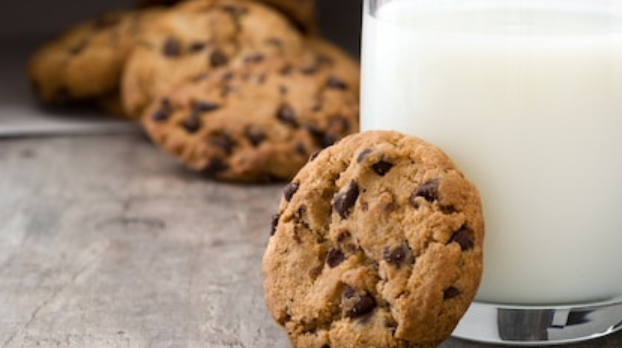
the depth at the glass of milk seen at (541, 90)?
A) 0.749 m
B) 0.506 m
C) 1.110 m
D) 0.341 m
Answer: B)
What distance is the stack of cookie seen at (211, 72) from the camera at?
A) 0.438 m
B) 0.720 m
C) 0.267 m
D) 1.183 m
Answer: B)
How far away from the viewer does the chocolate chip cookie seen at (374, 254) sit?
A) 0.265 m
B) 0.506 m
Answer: B)
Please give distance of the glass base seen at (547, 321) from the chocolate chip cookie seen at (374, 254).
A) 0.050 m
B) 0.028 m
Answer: A)
